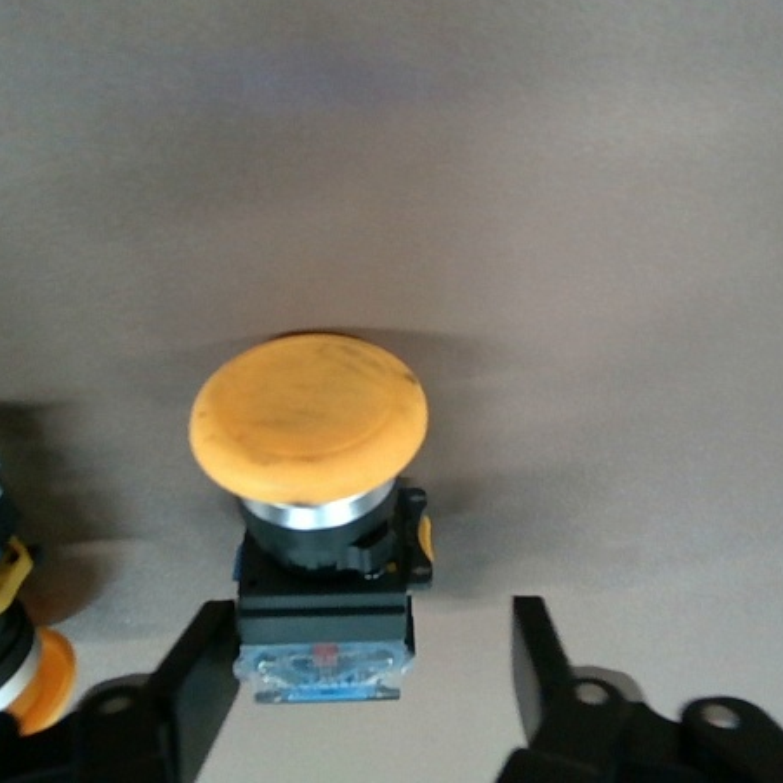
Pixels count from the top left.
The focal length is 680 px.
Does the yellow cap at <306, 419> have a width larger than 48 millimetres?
no
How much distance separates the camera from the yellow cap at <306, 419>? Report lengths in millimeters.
107
